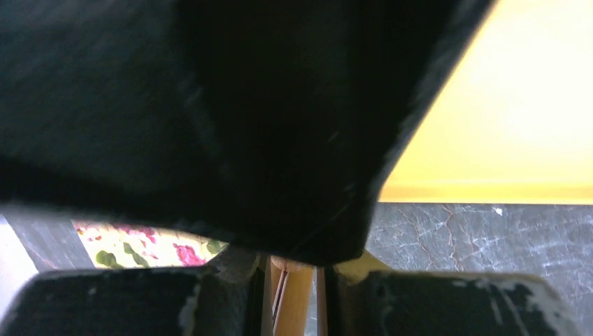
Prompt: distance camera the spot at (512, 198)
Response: In this image, the depth of the spot at (512, 198) is roughly 0.162 metres.

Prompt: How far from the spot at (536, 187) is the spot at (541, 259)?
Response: The 3D distance between the spot at (541, 259) and the spot at (536, 187) comes to 0.053 metres.

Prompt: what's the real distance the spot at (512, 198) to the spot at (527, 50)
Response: As the crow flies, the spot at (512, 198) to the spot at (527, 50) is 0.075 metres.

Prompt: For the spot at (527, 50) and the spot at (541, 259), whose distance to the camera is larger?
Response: Looking at the spot at (527, 50) and the spot at (541, 259), the one further back is the spot at (541, 259).

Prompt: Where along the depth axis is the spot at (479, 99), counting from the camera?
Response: The estimated depth of the spot at (479, 99) from the camera is 0.154 metres.

